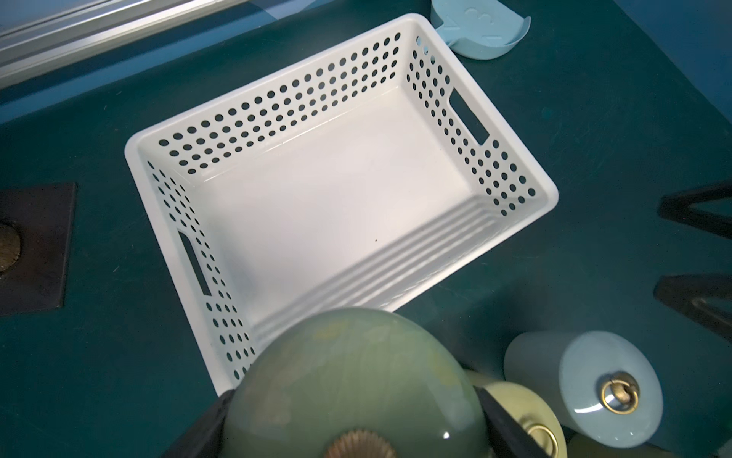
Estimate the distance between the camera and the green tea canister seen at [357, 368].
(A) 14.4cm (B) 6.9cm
B
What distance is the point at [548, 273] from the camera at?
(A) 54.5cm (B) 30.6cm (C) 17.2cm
B
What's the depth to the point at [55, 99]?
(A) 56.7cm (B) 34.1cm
B
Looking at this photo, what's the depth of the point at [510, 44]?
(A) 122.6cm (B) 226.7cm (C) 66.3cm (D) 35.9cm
D
